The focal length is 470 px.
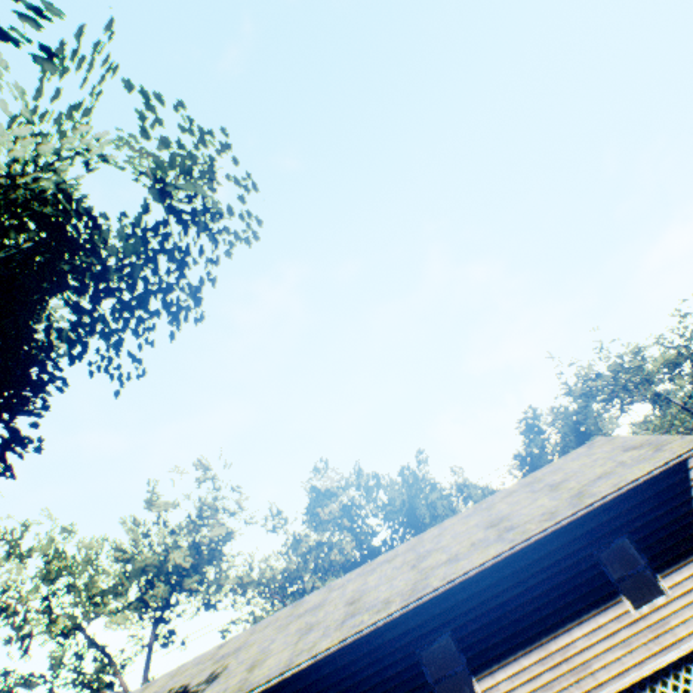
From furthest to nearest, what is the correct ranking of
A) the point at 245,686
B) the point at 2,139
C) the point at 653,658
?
1. the point at 245,686
2. the point at 653,658
3. the point at 2,139

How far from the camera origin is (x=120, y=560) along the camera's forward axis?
89.9 ft

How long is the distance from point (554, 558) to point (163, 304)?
11378 millimetres

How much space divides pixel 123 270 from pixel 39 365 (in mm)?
2872

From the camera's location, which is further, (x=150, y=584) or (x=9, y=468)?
(x=150, y=584)

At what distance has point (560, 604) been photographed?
1068cm

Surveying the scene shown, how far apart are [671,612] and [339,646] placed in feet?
25.3

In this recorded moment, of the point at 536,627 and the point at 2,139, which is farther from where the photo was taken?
the point at 536,627

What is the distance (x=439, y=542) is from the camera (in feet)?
47.3

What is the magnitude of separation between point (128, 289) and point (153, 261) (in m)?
0.92

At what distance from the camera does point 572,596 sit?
1069 cm

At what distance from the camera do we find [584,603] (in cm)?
1055

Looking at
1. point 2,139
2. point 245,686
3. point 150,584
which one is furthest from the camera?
point 150,584

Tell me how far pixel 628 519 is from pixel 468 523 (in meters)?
5.04

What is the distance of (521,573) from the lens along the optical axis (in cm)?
1123

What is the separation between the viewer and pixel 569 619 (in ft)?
34.4

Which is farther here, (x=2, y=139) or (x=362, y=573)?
(x=362, y=573)

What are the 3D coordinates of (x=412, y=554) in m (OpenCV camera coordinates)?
(2.18, 6.75, 14.80)

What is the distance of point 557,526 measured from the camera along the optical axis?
10.4m

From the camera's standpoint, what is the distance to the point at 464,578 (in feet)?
34.5

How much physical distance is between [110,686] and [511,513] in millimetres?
27265

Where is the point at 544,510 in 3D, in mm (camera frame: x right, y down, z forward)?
(5220, 4312, 11771)

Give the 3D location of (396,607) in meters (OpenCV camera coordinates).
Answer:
(1.19, 6.11, 10.64)
